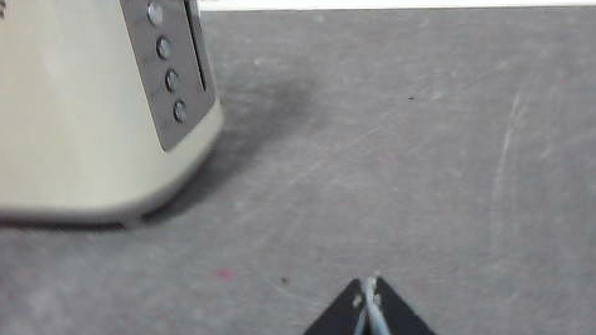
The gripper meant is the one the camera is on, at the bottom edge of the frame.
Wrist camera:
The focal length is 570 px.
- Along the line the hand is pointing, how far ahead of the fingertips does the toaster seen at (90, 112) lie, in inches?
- Depth-wise, along the approach, the toaster seen at (90, 112) lies in front of the fingers by 8.0 in.
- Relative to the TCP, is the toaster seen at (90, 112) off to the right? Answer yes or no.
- no
